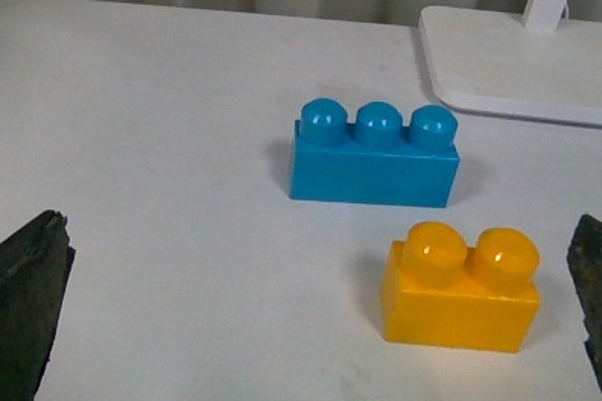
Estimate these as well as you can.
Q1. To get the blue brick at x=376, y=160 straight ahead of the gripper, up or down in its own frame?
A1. down

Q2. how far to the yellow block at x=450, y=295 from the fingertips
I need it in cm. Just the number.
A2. 19.1

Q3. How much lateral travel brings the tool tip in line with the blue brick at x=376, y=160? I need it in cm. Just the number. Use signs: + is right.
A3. 5.9

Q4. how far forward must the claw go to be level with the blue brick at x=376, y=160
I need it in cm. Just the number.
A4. 21.4

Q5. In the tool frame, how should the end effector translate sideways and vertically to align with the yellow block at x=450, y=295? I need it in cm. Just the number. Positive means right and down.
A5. [7.6, 13.3]

